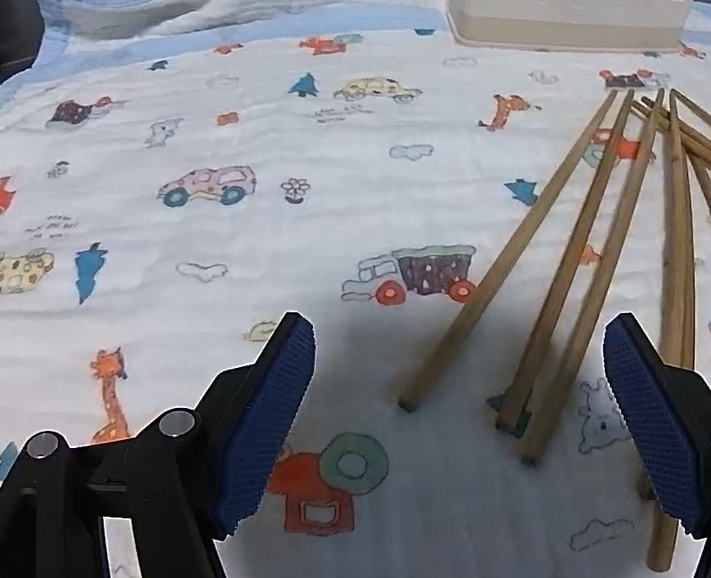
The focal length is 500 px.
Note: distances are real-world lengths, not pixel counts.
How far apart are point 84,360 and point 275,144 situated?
144 millimetres

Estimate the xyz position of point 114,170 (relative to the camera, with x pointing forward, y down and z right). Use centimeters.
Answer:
(25.1, -5.7, -13.5)

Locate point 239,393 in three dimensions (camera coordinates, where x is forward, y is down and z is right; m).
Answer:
(0.095, 0.020, -0.023)

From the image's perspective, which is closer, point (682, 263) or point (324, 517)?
point (324, 517)

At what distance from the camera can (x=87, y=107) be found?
0.951 ft

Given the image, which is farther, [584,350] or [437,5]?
[437,5]

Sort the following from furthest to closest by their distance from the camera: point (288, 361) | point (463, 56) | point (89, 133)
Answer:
1. point (463, 56)
2. point (89, 133)
3. point (288, 361)

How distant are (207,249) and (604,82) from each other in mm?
263

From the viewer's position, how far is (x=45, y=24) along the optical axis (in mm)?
345

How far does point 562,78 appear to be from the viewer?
282mm

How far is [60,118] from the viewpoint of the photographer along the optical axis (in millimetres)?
286

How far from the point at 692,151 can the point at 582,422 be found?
0.590 feet

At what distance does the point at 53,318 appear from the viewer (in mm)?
195

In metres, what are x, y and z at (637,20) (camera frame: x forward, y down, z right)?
(0.285, -0.192, 0.202)

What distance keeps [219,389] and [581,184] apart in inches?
7.84

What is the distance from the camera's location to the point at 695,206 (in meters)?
0.210

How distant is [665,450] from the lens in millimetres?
75

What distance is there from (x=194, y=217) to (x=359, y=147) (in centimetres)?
9.0

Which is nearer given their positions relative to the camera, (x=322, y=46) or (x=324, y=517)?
(x=324, y=517)

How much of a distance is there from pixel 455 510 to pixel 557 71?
0.274 meters

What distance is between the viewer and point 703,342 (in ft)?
0.547

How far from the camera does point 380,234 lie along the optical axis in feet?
0.701

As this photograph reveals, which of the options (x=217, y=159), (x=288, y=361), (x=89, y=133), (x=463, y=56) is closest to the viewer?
(x=288, y=361)
